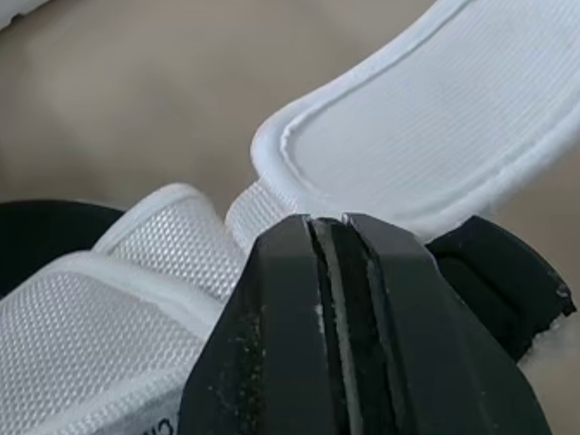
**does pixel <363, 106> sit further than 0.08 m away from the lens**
yes

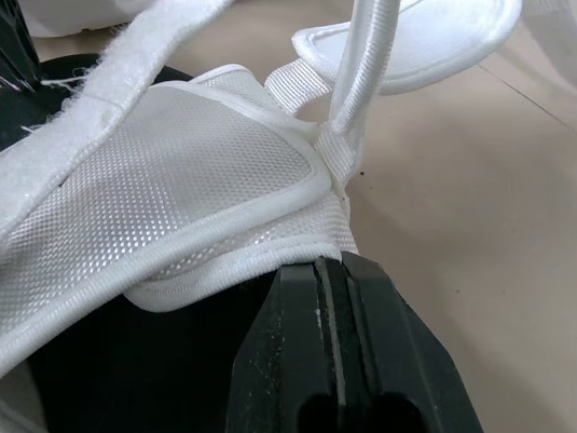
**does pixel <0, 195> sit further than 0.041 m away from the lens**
yes

